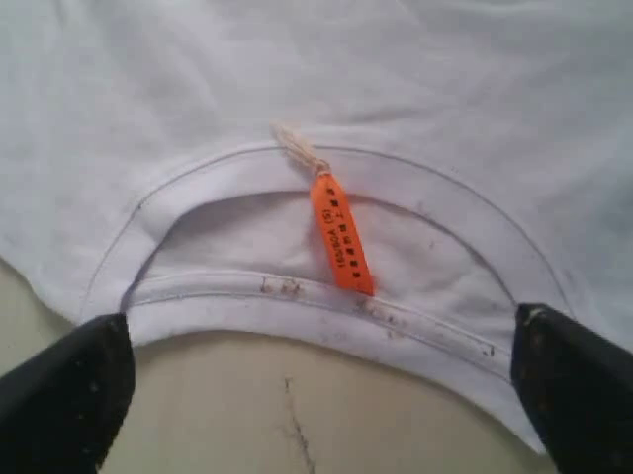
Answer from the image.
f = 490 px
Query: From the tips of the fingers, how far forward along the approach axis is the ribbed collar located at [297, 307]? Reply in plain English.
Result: Projected onto the approach axis, the distance from the fingertips to the ribbed collar located at [297, 307] comes to 76 millimetres.
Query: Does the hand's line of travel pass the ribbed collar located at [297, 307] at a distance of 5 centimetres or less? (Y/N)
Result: Y
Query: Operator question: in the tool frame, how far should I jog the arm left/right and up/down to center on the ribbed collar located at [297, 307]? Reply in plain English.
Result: To line the gripper up with the ribbed collar located at [297, 307] in its own frame, it should move 9 millimetres to the left and 36 millimetres down.
